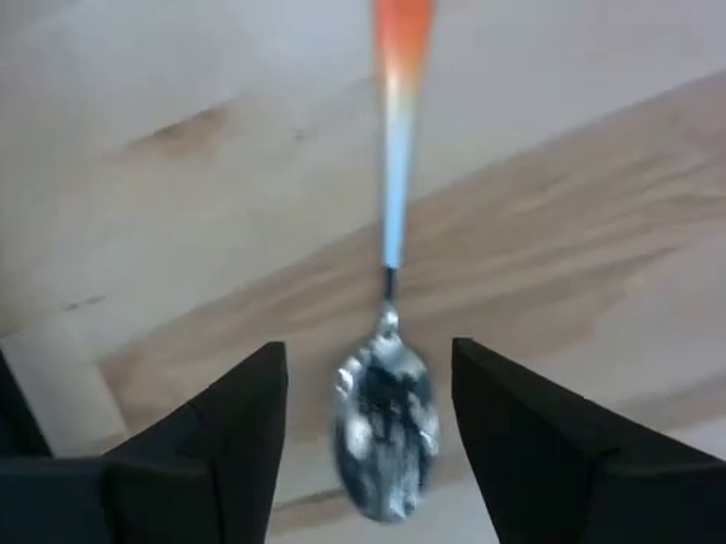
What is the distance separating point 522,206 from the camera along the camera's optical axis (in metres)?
0.161

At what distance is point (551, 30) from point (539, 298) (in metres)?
0.083

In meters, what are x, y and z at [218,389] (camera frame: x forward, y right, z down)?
(0.078, -0.024, 0.019)

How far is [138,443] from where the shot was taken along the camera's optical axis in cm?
6.0

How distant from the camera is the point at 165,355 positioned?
0.169 meters

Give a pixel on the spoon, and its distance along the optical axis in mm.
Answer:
[390,408], 157 mm

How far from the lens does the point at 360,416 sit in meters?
0.157

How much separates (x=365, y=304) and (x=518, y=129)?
0.074 metres

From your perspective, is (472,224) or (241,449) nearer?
(241,449)

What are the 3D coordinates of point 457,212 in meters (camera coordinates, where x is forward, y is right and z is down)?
(0.161, 0.030, -0.019)

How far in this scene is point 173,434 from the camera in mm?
62

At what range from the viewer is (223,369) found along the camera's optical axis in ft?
0.558

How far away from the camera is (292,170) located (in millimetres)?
157

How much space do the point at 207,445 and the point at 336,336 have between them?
0.357 ft

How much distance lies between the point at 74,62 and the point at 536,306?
0.556 feet

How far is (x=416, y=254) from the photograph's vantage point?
0.164 meters

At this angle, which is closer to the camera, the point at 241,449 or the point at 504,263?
the point at 241,449
